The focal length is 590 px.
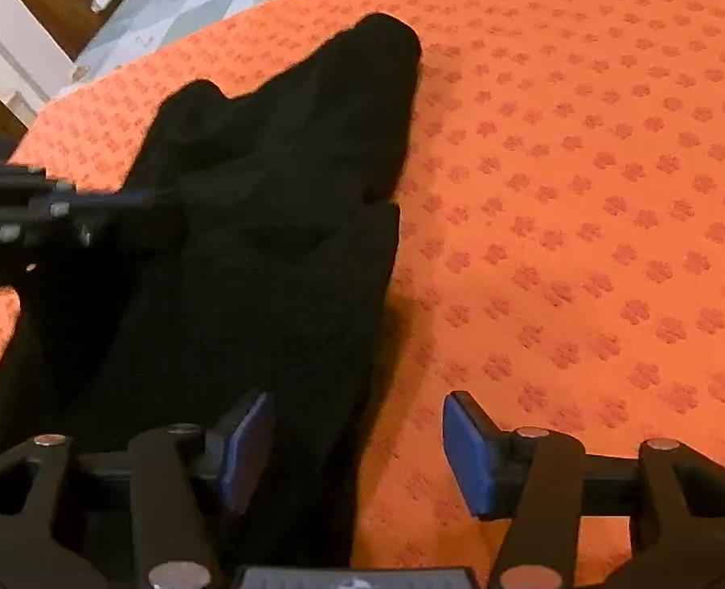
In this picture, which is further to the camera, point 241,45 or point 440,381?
point 241,45

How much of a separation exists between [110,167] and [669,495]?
521mm

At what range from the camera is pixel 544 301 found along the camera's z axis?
254 mm

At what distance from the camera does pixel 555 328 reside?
0.806 feet

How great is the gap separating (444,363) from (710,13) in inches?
11.31

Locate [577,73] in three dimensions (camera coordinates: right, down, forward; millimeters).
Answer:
(128, -129, 328)

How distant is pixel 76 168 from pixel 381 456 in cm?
44.6

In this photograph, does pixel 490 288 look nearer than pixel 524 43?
Yes

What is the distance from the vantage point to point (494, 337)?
0.836 feet

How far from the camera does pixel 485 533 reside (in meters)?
0.21

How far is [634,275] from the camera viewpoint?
0.24m

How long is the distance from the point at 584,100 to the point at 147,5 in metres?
0.72

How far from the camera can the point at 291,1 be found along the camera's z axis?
1.785ft

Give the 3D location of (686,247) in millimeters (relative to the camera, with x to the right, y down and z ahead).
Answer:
(143, -19, 240)

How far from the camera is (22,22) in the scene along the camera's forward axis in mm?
2571

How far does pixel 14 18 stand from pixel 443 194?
124.63 inches

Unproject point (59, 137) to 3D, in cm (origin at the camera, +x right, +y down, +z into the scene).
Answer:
(-34.3, -17.3, 60.9)

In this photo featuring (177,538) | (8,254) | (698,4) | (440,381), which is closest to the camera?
(177,538)

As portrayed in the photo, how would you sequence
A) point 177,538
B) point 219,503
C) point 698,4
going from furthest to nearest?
point 698,4
point 219,503
point 177,538

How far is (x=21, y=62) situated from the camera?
2640 mm

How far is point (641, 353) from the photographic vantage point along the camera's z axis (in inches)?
8.81

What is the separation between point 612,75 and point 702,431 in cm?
21.6

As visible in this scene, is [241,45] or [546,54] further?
[241,45]
